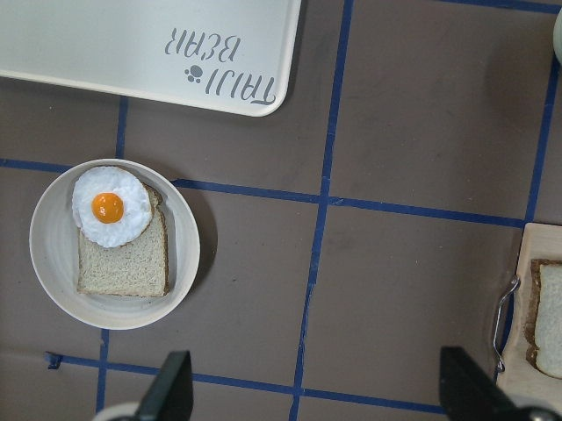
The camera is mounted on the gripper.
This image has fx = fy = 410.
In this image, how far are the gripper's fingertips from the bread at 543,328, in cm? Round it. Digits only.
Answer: 42
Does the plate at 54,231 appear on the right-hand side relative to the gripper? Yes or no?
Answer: No
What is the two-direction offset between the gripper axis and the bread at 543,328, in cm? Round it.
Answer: right 28, then down 11
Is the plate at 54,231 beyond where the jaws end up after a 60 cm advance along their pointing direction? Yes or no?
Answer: No
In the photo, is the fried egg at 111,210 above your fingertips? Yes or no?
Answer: Yes
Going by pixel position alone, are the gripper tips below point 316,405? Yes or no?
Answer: No
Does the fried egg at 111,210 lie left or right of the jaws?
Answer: left
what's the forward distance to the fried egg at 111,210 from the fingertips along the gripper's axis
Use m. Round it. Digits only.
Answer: 0.30
